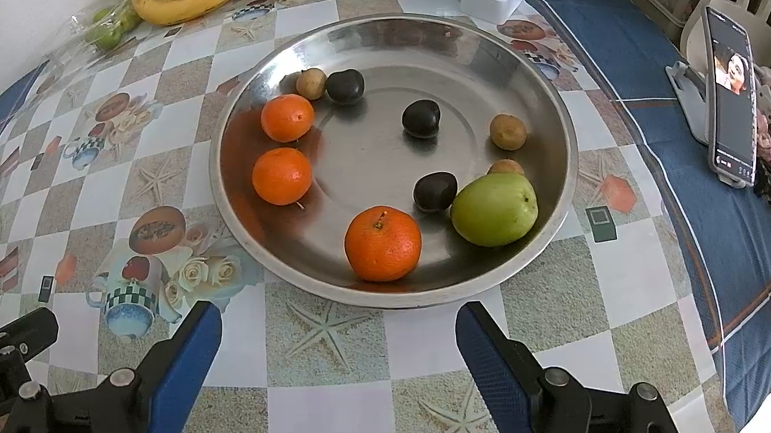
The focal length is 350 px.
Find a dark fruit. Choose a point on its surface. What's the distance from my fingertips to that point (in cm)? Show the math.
Where the fingertips would meet: pixel (338, 309), depth ~ 12.9 cm
Dark fruit: pixel (434, 192), depth ~ 18.9 cm
Forward = object depth - fingertip depth = 18.9 - 12.9 = 6.0 cm
Right of the fingertips ~ 5.4 cm
Down from the fingertips ~ -4.8 cm
Straight-line distance = sqrt(forward**2 + right**2 + down**2) = sqrt(6.0**2 + 5.4**2 + (-4.8)**2) = 9.4 cm
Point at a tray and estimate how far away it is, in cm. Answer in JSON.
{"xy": [358, 148], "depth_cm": 24.0}
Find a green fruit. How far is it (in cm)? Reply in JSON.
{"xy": [495, 210], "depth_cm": 15.6}
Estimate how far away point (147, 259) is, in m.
0.226
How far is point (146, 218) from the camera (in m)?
0.245
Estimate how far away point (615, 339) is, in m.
0.147
